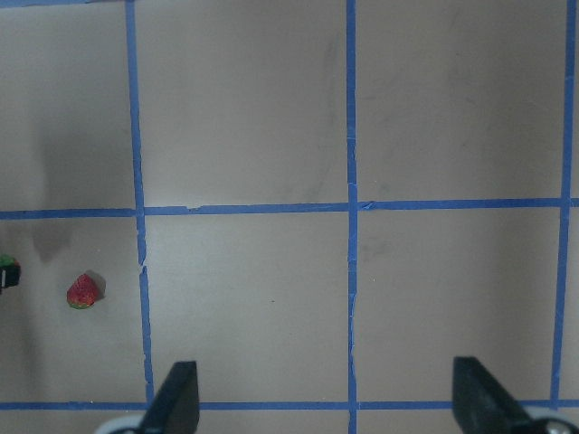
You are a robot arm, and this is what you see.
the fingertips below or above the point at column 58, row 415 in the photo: above
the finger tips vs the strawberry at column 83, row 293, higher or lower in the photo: lower
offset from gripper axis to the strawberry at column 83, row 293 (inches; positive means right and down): (-9.7, 2.3)
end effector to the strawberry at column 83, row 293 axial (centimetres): 30.1
